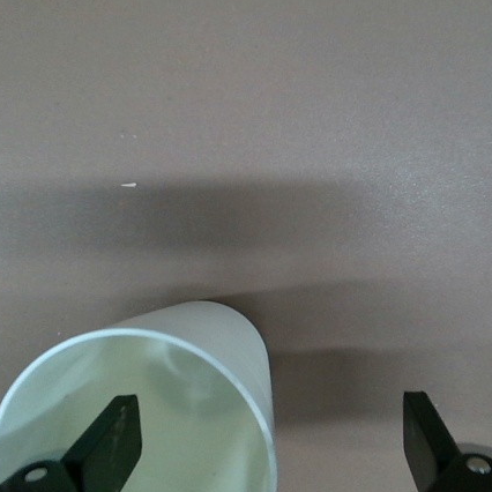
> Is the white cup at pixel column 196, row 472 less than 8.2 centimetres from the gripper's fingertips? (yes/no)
Yes.
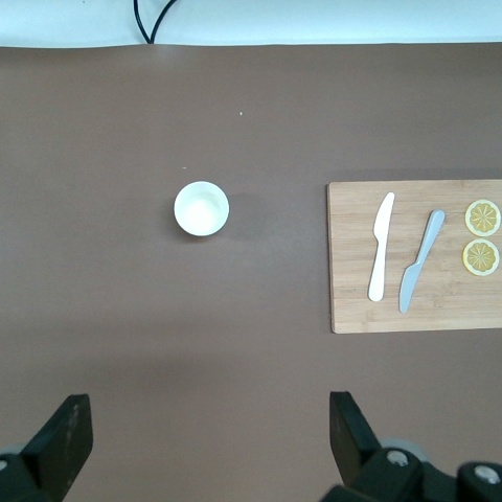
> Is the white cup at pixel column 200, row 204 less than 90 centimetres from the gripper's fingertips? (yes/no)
Yes.
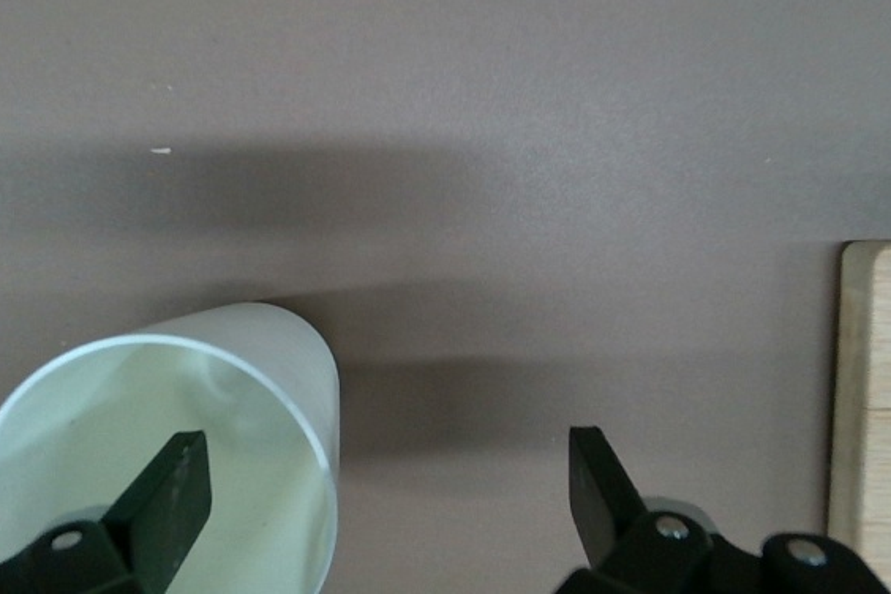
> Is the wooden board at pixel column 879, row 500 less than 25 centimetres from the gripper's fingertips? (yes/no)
Yes.
